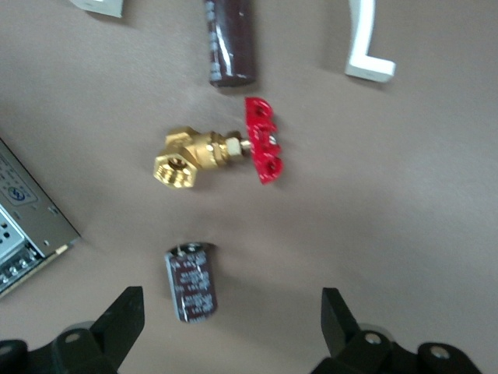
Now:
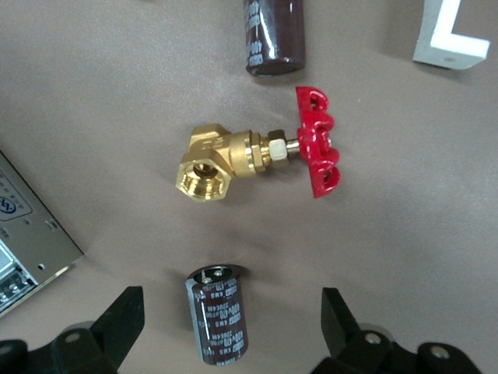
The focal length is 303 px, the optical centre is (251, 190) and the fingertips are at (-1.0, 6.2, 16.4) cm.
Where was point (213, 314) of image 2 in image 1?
[186, 280]
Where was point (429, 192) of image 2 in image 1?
[364, 180]
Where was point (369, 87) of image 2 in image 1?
[312, 96]
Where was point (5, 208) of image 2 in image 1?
[16, 196]
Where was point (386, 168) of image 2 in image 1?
[327, 160]
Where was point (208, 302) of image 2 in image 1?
[182, 270]
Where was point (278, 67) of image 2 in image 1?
[235, 81]
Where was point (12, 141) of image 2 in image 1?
[19, 142]
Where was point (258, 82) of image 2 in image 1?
[222, 92]
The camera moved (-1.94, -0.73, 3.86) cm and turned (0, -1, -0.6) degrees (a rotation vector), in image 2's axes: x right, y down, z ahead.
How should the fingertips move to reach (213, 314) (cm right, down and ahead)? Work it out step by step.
Match in image 1: (186, 280)
Lens distortion: small
Corrected for the turn = (186, 280) rotated by (0, 1, 0.6) degrees = (191, 279)
Shift in y = 279 - 314 = -35 px
Pixels from centre = 279 - 190 = 89 px
Depth = (focal length · move down - pixels from centre · move ahead) / shift = (303 · (-0.73) - 89 · 3.86) / (-35) = (-221.19 - 343.54) / (-35) = -564.73 / (-35) = 16.1 cm
Right of the camera = (x - centre x) · depth / focal length = (213 - 251) · 16.1 / 303 = -2.0 cm
Down from the camera = (y - centre y) · depth / focal length = (314 - 190) · 16.1 / 303 = 6.6 cm
Offset = (right, down, depth) - fingertips = (-2.0, 6.6, 16.1) - (-1.0, 6.2, 16.4) = (-1.0, 0.4, -0.3) cm
Would closing now pinch that exact spot? yes
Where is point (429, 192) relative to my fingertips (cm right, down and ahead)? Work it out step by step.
Match in image 1: (364, 180)
Lens distortion: small
Corrected for the turn = (364, 180) rotated by (0, 1, 0.6) degrees = (370, 181)
Shift in x = 370 - 429 = -59 px
Pixels from centre = 370 - 251 = 119 px
Depth = (focal length · move right - pixels from centre · move ahead) / shift = (303 · (-1.94) - 119 · 3.86) / (-59) = (-587.82 - 459.34) / (-59) = -1047.16 / (-59) = 17.7 cm
Right of the camera = (x - centre x) · depth / focal length = (429 - 251) · 17.7 / 303 = 10.4 cm
Down from the camera = (y - centre y) · depth / focal length = (192 - 190) · 17.7 / 303 = 0.1 cm
Offset = (right, down, depth) - fingertips = (10.4, 0.1, 17.7) - (-1.0, 6.2, 16.4) = (11.4, -6.1, 1.3) cm
Would closing now pinch that exact spot? no
